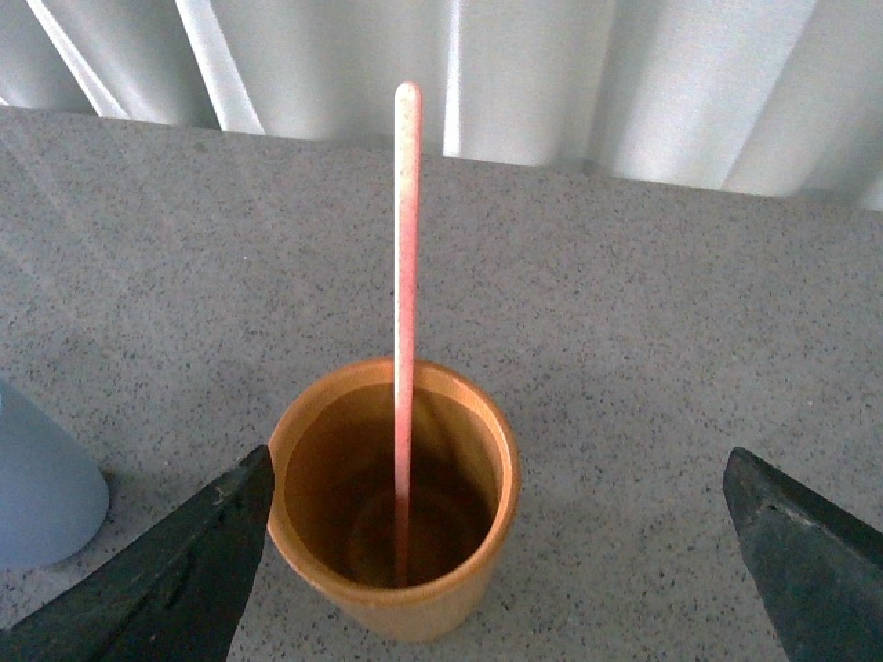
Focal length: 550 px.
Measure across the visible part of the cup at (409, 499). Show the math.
True size ~ 7.9 cm
Edges: (269, 441), (504, 539)
Size in the image = sqrt((504 - 269)**2 + (539 - 441)**2) = 255 px
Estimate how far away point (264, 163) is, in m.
0.452
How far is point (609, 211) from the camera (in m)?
0.411
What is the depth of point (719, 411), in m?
0.318
